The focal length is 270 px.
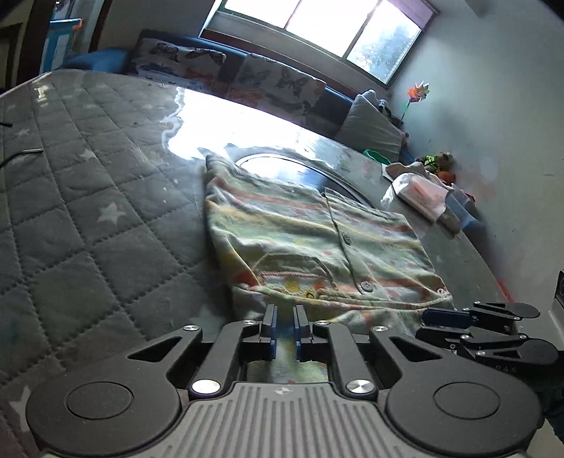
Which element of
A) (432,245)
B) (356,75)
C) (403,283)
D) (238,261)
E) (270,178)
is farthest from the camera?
(356,75)

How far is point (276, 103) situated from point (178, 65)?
2.424 feet

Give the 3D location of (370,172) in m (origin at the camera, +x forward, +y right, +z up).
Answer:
(0.603, 0.212, 0.138)

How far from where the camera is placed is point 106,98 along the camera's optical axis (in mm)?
333

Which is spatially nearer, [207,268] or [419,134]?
[207,268]

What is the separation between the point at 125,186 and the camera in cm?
21.4

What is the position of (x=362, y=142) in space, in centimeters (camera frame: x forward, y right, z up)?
(198.2, 63.9, 69.9)

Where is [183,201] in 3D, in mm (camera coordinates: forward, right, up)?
(235, -92, 26)

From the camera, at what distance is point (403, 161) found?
2126 millimetres

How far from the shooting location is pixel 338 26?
7.198ft

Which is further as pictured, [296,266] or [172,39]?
[172,39]

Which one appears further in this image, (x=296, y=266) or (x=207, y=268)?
(x=296, y=266)

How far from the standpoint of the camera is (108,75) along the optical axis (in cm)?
42.3

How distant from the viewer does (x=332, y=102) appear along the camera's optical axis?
75.65 inches

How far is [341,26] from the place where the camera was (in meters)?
2.198

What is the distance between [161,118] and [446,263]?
55.6 cm

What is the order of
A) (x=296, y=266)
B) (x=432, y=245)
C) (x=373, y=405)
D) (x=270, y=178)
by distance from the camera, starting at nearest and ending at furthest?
(x=373, y=405) < (x=296, y=266) < (x=270, y=178) < (x=432, y=245)

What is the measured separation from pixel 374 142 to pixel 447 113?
871 millimetres

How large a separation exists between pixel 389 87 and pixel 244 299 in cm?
336.6

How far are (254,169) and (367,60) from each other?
303.7 centimetres

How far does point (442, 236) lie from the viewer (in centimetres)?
53.6

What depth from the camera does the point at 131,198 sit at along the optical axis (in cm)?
20.9

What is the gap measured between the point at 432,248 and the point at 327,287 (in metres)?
0.326
